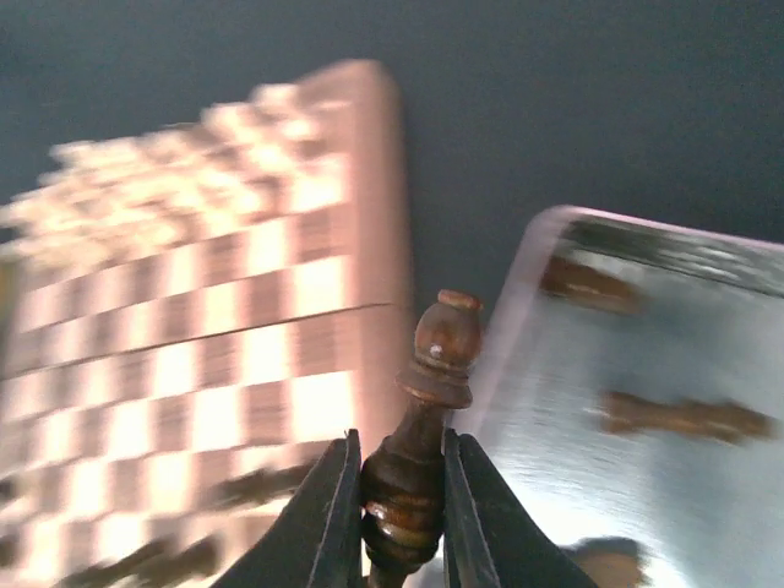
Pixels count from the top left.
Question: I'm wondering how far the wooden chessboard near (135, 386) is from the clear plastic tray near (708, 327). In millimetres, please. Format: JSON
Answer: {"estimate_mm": 283}

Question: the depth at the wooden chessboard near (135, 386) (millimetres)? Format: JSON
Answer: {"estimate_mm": 269}

